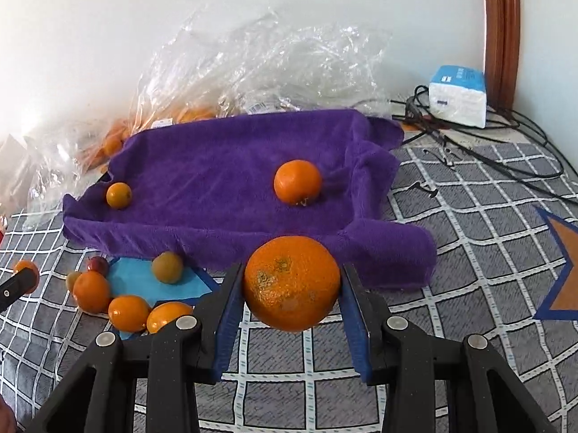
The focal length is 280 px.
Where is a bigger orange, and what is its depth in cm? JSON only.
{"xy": [292, 278], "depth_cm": 10.0}
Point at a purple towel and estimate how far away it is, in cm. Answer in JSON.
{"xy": [205, 201], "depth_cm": 28.1}
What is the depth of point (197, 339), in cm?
7.1
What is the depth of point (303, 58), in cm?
37.6
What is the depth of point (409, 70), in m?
0.441
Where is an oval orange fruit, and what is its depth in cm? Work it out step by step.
Position in the image: (297, 179)
Endpoints: (274, 182), (321, 182)
Size in the image = 321 - 274 = 47 px
Real size ~ 4.2 cm
Depth = focal length * real size / size in the image = 280 * 4.2 / 47 = 25.0 cm
